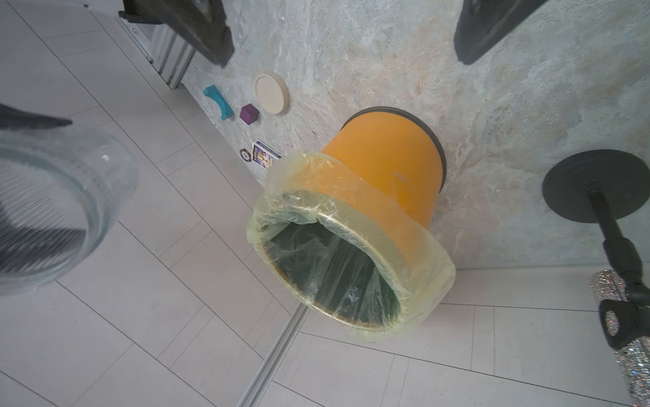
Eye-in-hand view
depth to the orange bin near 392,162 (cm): 32
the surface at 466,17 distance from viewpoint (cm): 8
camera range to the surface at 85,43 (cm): 60
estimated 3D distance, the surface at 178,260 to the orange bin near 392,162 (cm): 59
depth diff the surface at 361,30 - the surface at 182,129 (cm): -34
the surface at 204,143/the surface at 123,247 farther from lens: surface at 204,143
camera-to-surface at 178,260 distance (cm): 64
